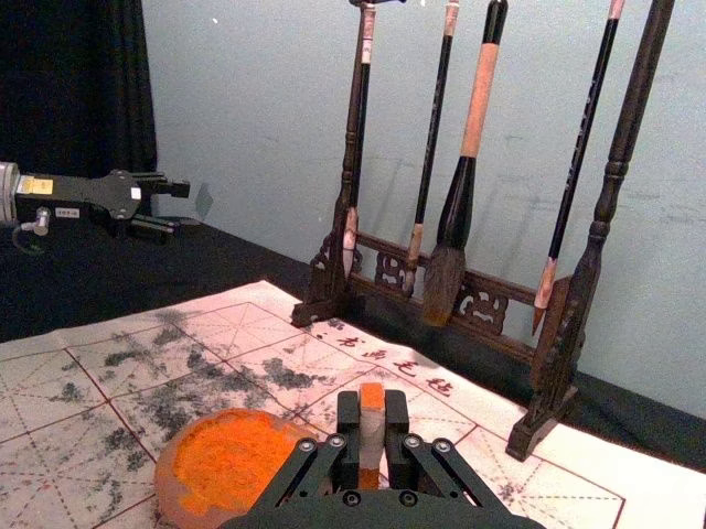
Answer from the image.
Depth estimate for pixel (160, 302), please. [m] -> About 0.497 meters.
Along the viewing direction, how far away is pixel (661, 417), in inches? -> Close to 14.3 inches.
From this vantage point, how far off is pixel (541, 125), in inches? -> Around 16.8 inches.
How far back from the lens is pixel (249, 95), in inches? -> Approximately 28.7 inches.
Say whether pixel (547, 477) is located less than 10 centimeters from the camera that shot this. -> No
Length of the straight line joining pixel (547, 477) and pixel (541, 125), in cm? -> 32.0 centimeters or so.
